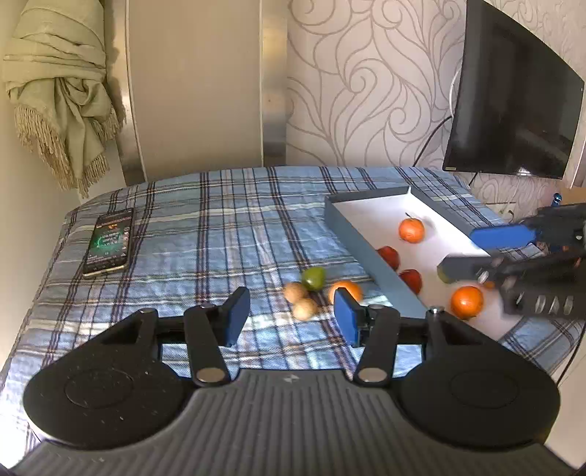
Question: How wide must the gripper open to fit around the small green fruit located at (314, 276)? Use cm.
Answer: 2.5 cm

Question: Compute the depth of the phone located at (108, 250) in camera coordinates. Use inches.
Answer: 13.0 in

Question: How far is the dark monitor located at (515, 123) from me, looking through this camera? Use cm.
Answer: 61.7 cm

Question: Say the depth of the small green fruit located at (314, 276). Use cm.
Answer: 29.1 cm

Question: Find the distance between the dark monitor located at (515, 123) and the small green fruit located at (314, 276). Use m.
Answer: 0.874 m

